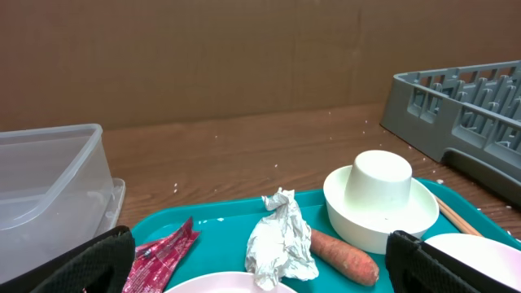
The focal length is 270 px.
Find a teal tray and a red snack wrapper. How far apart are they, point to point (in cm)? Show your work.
Teal tray: at (216, 255), depth ~ 28.8 cm
Red snack wrapper: at (159, 255), depth ~ 26.5 cm
Offset across the image ~ 5.4 cm
Depth offset = 28.8 - 26.5 = 2.3 cm
Total distance = sqrt(offset across the image**2 + depth offset**2) = sqrt(5.4**2 + 2.3**2) = 5.9 cm
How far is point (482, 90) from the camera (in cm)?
51.3
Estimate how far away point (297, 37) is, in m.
0.557
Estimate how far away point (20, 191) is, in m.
0.377
